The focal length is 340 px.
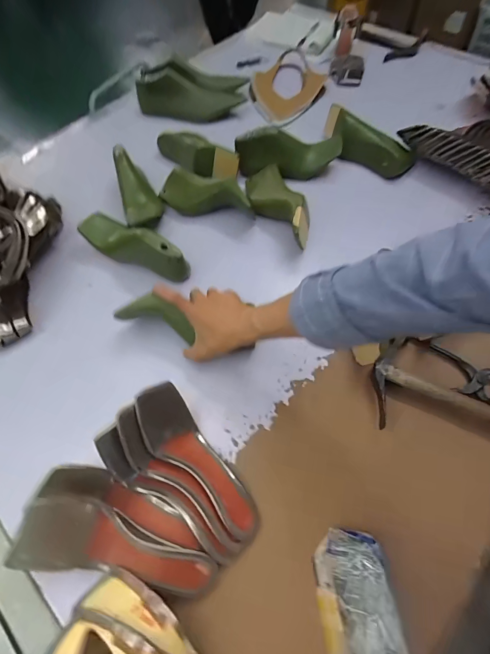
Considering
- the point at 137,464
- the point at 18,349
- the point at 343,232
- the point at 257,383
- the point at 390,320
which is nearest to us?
the point at 390,320

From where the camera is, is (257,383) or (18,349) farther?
(18,349)

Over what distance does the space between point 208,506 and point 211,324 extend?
0.227 meters

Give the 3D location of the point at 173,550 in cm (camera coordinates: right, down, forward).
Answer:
(-8.1, 25.5, 38.3)

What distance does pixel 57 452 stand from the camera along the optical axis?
60.8 cm

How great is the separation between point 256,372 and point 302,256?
28.7 cm

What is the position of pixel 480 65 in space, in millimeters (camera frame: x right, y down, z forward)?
(886, -986, 1263)

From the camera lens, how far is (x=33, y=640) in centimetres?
37.8

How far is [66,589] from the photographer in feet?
1.295

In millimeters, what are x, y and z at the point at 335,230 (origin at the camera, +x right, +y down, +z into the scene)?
(188, -202, 699)

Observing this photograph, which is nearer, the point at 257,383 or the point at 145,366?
the point at 257,383

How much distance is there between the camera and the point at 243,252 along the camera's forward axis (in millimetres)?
660

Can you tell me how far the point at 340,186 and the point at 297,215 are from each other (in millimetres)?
204

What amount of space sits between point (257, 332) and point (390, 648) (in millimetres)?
358

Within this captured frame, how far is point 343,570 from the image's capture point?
1.255 feet

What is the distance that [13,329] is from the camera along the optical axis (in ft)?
1.751

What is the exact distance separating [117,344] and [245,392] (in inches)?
11.13

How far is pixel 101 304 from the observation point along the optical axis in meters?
0.606

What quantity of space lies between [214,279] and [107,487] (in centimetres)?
41.5

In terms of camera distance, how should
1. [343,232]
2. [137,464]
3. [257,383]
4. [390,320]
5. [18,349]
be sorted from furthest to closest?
1. [343,232]
2. [18,349]
3. [257,383]
4. [137,464]
5. [390,320]

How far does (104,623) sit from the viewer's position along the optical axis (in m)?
0.338

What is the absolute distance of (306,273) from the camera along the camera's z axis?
0.688m

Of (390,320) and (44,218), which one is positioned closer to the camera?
(390,320)
